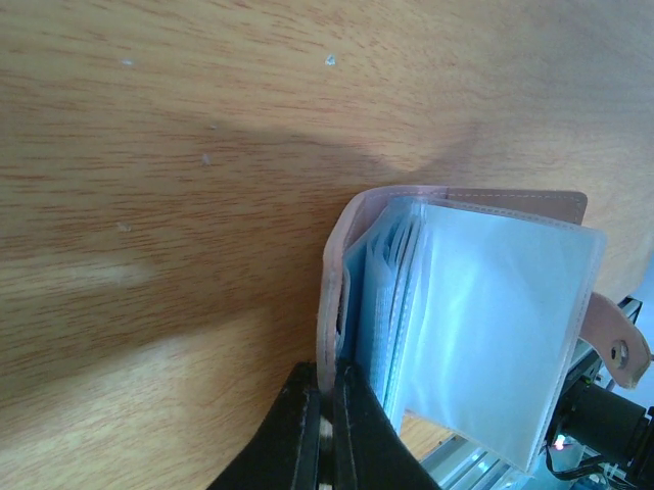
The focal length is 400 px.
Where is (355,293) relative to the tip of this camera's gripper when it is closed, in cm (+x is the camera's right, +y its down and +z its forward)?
(0.8, -1.9, 1.6)

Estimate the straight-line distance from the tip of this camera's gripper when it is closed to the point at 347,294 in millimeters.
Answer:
24

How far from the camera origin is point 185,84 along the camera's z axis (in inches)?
3.35

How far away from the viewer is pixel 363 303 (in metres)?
0.111

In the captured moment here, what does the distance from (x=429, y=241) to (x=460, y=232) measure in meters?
0.010

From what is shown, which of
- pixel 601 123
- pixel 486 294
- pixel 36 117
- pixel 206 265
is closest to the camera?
pixel 36 117

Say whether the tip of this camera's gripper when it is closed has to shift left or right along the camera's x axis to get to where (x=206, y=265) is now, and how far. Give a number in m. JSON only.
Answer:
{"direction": "left", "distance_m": 0.030}

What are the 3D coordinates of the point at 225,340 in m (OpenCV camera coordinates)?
(-0.028, 0.028, 0.113)

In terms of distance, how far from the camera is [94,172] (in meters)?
0.079

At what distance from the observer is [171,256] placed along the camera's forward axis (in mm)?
95

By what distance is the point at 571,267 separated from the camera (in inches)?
4.41

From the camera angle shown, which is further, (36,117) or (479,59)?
(479,59)

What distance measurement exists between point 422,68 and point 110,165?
101mm

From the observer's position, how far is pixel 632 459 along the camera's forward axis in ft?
1.197

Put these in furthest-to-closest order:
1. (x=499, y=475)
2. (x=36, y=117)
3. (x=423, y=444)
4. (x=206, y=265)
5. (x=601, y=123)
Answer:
(x=499, y=475), (x=601, y=123), (x=423, y=444), (x=206, y=265), (x=36, y=117)

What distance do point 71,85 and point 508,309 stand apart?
0.125 meters

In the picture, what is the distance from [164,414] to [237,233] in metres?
0.053

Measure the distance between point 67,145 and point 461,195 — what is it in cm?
14.2

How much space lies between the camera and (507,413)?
130mm

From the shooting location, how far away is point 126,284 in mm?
89

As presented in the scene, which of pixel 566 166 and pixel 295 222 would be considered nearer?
pixel 295 222

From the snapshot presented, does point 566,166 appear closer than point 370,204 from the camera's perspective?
No

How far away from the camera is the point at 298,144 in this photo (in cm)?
10.9

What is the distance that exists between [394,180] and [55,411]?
0.380ft

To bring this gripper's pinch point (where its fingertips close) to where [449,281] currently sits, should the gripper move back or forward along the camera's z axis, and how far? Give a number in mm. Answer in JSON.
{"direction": "forward", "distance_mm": 34}

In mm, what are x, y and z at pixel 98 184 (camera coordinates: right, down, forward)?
(-45, -12, 80)

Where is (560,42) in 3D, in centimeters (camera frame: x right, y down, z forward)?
(11.4, -9.6, 19.1)
